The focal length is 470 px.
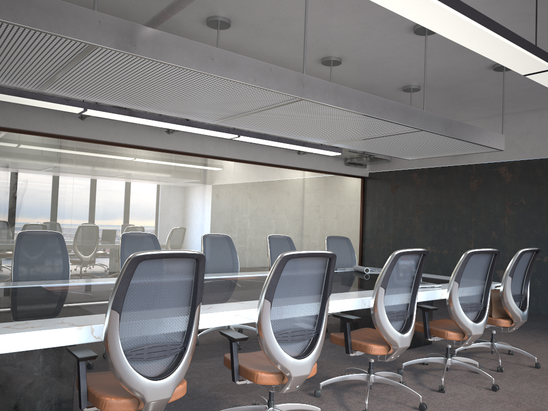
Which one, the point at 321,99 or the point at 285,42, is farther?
the point at 285,42

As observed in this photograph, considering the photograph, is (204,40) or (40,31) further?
(204,40)

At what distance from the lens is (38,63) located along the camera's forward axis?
3.18 m

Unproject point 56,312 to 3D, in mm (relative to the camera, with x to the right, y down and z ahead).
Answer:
(-1245, 616, 2723)

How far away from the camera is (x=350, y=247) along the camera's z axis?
265 inches

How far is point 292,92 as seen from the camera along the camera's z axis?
3.66 metres

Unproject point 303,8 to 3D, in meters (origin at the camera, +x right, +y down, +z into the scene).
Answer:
(0.28, -1.87, 4.50)

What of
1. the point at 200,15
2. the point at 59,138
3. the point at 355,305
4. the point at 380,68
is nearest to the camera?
the point at 355,305

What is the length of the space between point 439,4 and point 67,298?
291cm

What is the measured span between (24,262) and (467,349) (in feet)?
15.0

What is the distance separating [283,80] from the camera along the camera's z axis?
3605mm

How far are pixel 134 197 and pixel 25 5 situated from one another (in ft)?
16.5

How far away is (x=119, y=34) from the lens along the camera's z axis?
2.82 m

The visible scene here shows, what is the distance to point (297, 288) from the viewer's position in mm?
2760

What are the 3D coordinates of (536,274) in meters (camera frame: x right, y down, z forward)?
(4.29, 1.13, 7.76)

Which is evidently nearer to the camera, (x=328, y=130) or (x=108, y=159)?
(x=328, y=130)

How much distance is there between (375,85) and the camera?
6862 millimetres

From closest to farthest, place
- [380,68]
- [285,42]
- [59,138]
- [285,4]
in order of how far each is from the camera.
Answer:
1. [285,4]
2. [285,42]
3. [380,68]
4. [59,138]

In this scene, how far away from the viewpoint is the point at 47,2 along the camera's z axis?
2573mm

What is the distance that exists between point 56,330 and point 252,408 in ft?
4.20

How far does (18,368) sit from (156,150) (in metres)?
5.17

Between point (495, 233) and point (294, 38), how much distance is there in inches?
210

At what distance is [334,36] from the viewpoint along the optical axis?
5.12 m
